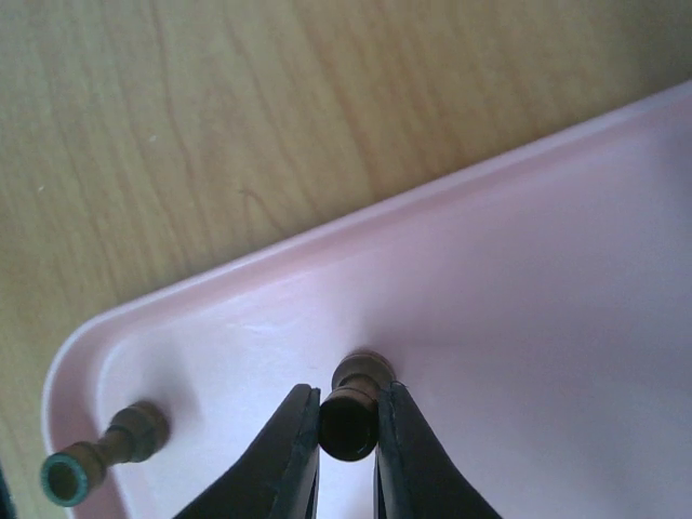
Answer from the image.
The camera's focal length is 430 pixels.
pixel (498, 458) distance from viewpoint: 4.4 inches.
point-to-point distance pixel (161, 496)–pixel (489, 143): 5.7 inches.
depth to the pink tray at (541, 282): 4.2 inches.
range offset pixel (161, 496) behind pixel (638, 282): 1.2 inches.
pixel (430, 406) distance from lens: 4.5 inches.
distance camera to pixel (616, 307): 4.1 inches.
